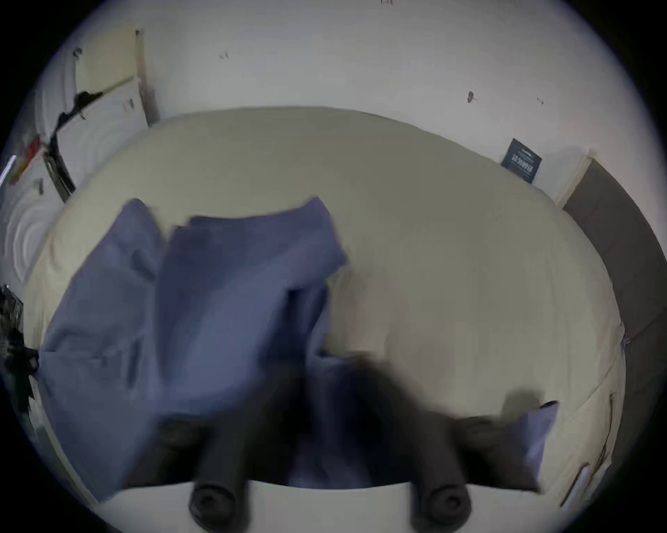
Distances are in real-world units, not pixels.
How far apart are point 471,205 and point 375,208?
0.616 feet

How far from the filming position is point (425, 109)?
49.9 centimetres

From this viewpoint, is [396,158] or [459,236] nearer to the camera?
[459,236]

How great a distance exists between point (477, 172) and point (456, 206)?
0.983ft

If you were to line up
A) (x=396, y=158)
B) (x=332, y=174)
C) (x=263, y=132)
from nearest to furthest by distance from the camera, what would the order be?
(x=332, y=174) < (x=396, y=158) < (x=263, y=132)

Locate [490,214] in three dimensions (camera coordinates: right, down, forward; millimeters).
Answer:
(273, -92, 265)

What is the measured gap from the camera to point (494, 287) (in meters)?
0.175

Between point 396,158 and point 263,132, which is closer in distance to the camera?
point 396,158

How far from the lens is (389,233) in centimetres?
20.3

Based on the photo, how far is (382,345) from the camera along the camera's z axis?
0.137 meters

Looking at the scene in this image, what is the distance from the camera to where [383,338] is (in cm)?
14.0

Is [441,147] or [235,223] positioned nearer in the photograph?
[235,223]

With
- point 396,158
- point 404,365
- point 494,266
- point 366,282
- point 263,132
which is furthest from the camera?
point 263,132

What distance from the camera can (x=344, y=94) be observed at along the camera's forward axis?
1.772 ft

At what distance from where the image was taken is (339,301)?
0.499ft

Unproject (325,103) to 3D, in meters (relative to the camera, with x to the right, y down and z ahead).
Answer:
(-0.030, -0.622, 0.583)

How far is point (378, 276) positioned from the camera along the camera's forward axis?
0.171 meters

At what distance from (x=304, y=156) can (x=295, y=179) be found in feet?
0.280

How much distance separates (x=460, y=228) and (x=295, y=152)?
0.967 feet

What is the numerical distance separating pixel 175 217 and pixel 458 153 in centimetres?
76.3

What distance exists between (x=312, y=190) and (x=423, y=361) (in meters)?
0.223

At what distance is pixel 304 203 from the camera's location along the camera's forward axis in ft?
0.692

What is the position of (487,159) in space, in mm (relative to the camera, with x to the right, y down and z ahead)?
(602, -420, 540)
